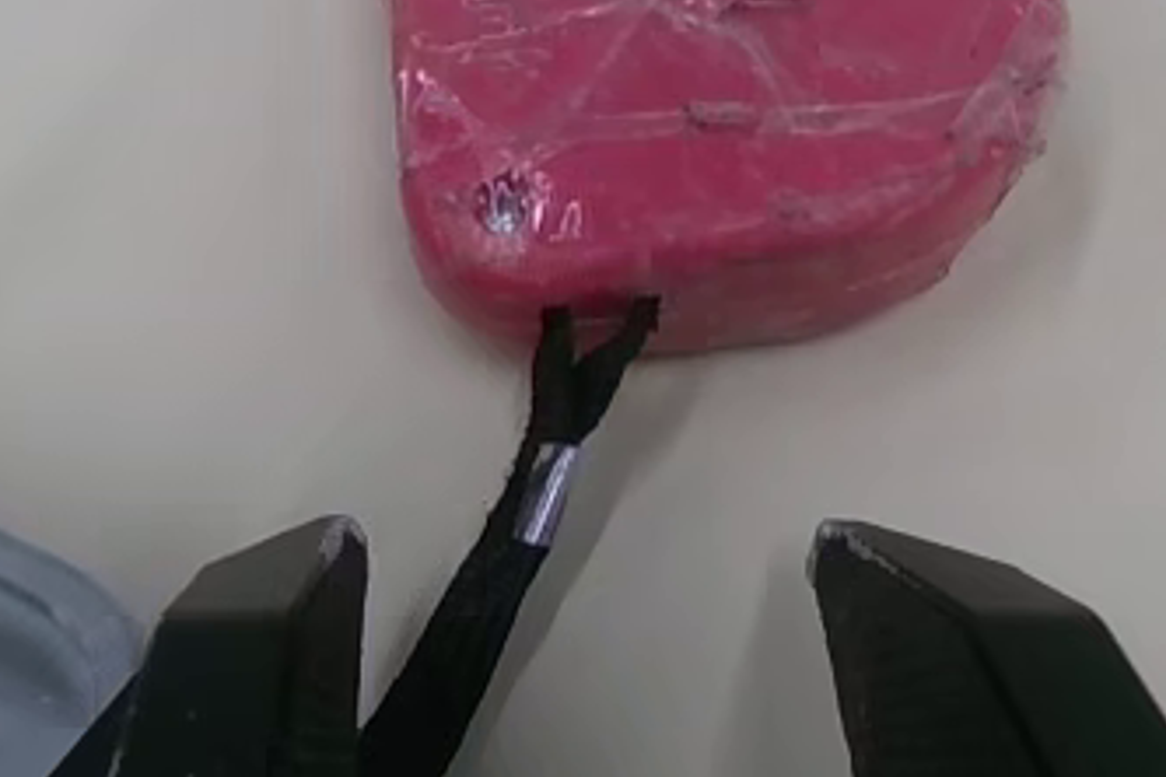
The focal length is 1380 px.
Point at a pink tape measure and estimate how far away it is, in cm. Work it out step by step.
Location: (716, 29)
Endpoints: (393, 73), (1061, 1)
Span in the image = sqrt((1061 - 393)**2 + (73 - 1)**2) = 672 px
Physical span ~ 5.6 cm
Depth = focal length * physical span / span in the image = 1380 * 5.6 / 672 = 11.5 cm
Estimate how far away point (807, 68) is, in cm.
11.0
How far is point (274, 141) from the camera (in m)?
0.126
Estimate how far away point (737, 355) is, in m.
0.115
